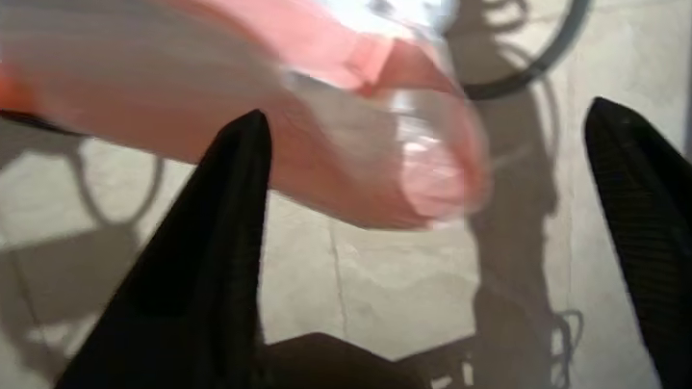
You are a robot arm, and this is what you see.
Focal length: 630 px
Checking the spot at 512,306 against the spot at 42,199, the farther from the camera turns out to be the spot at 512,306.
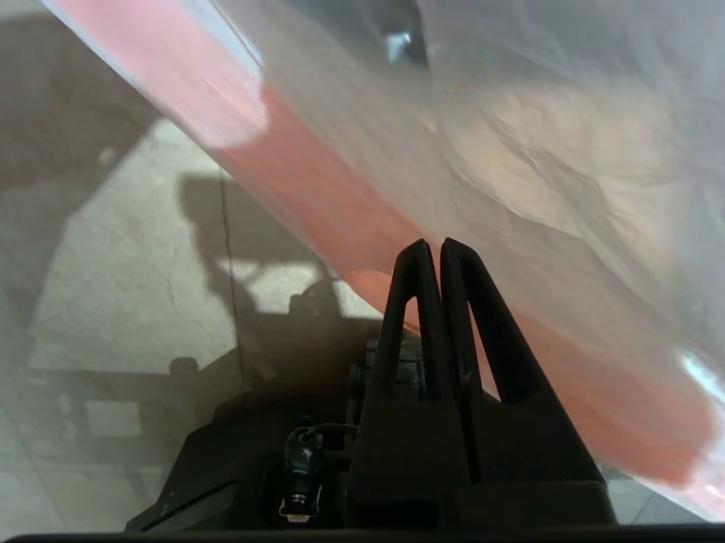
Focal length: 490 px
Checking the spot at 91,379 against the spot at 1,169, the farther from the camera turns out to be the spot at 91,379.
